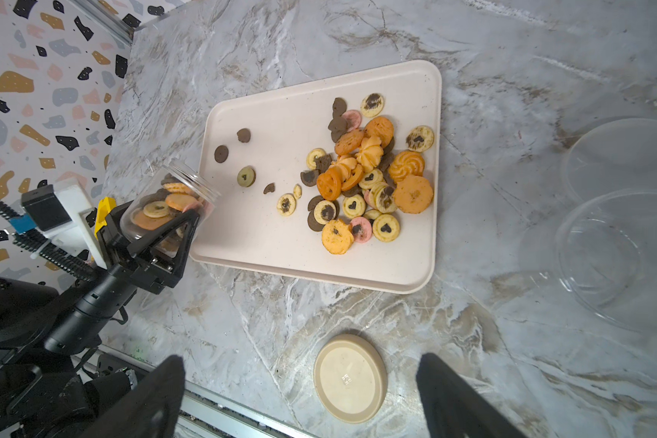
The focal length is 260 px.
Query: If the jar at pixel 167,200's image x-coordinate (increasing rightward) were mistakenly reported using the round beige lid at pixel 351,378's, would the value be too small or too large?
A. too small B. too large
Result: B.
Query: If someone looks at this photo as it is, which side, right or left, should they search for the jar at pixel 167,200?
A. right B. left
Result: B.
Query: Scanning the photo from top to bottom, which of the round beige lid at pixel 351,378 or the jar at pixel 167,200 would you reach last?
A. the jar B. the round beige lid
Result: B.
